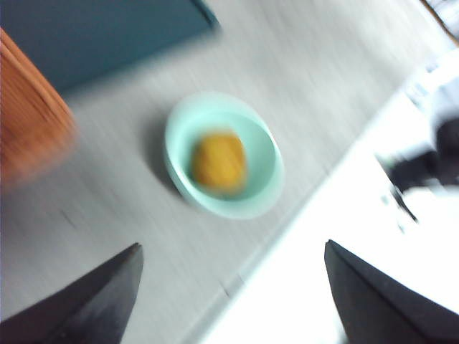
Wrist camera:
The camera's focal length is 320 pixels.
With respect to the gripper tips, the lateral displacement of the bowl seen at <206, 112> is 3cm to the left.
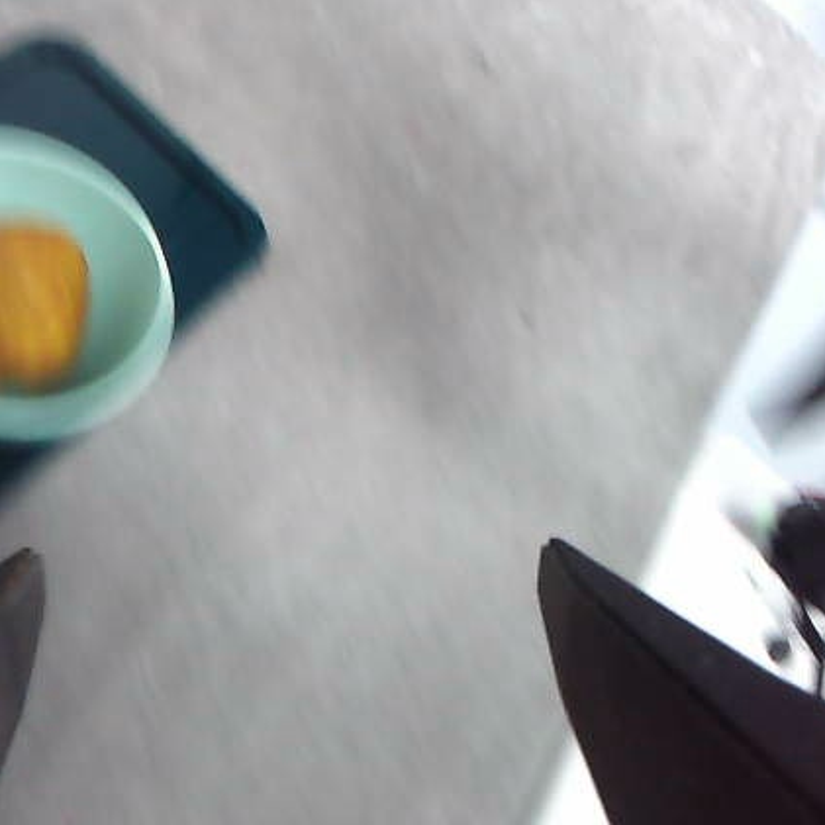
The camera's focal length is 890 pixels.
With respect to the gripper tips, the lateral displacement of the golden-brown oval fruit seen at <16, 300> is 11cm to the left.
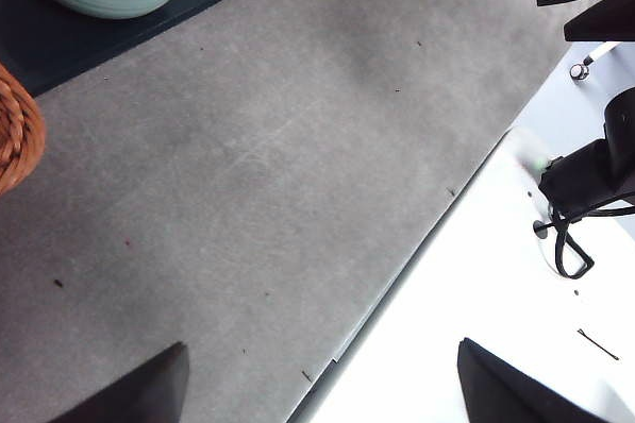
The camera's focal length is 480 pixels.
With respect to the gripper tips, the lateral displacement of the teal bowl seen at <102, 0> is 13cm to the left.
